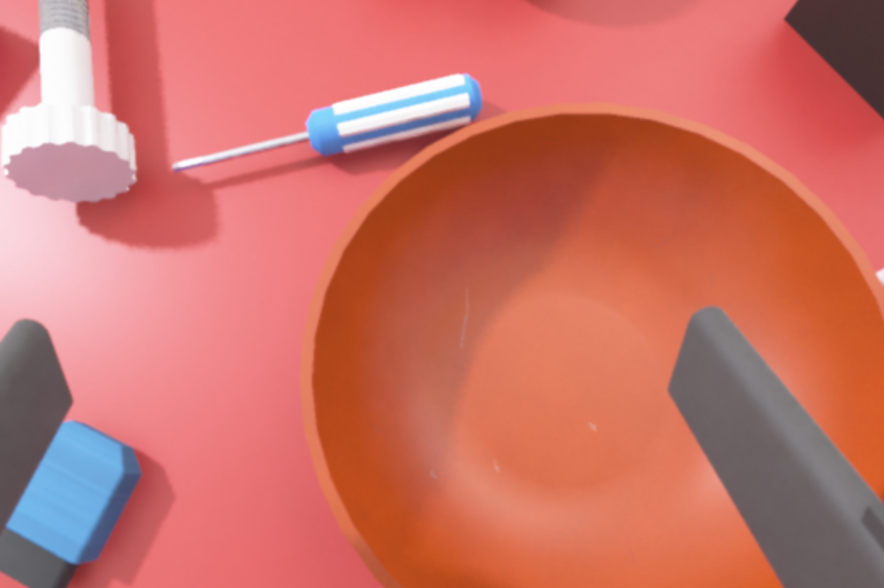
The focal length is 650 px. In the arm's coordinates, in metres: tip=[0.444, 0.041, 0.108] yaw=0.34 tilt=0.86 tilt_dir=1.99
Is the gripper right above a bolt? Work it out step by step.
Bolt: pixel (66, 134)
Spot straight below the gripper: (395, 410)
Error right in the picture ≈ -0.093 m
Error up in the picture ≈ 0.079 m
Picture right, in the arm's axes = (cos(yaw), sin(yaw)) = (cos(0.34), sin(0.34)) = (0.943, 0.333)
Picture up, in the arm's axes = (-sin(yaw), cos(yaw)) = (-0.333, 0.943)
Move = error right × picture right + error up × picture up = -0.093 × (0.943, 0.333) + 0.079 × (-0.333, 0.943) = (-0.114, 0.044) m
New position = tip + move = (0.444, 0.041) + (-0.114, 0.044) = (0.330, 0.085) m
Length of the move = √((-0.114)² + 0.044²) = 0.122 m
Lined up (within 0.02 m)? 0.122 ≥ 0.02, so no
